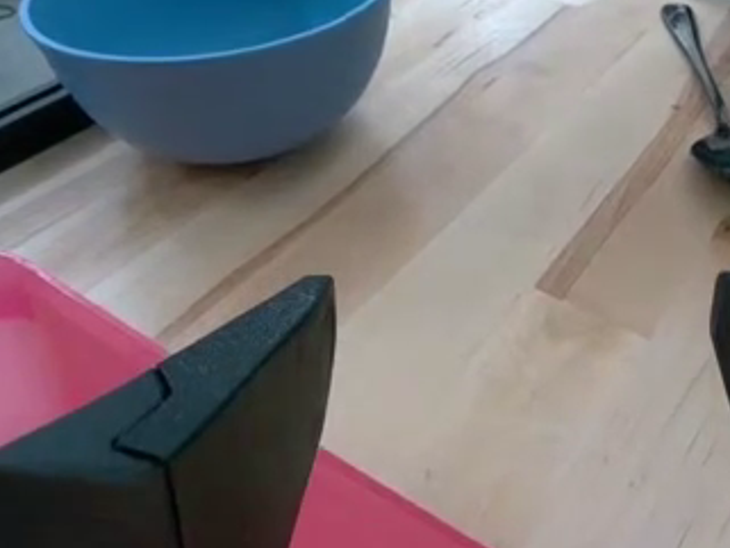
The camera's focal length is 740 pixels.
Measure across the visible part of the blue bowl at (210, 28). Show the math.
Physical size: about 12.6 cm
Edge pixels: (35, 42), (383, 42)
Apparent size = 383 - 35 = 348 px
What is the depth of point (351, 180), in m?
0.31
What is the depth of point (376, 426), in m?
0.21
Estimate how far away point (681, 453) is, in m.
0.21
